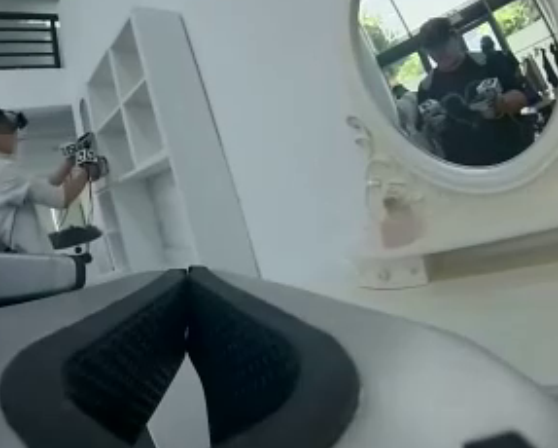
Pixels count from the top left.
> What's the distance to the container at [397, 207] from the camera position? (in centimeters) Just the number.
77.7
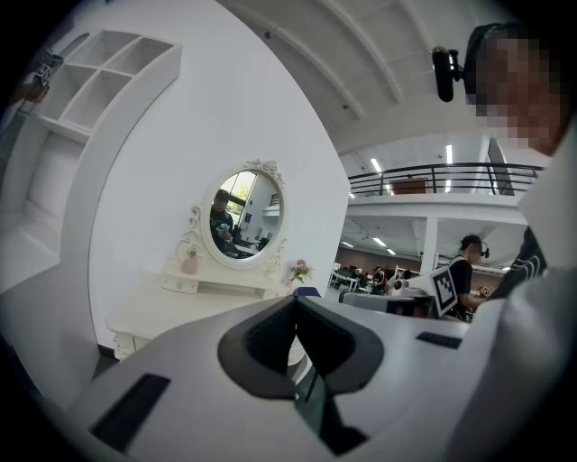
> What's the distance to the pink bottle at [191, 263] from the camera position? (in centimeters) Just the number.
58.0
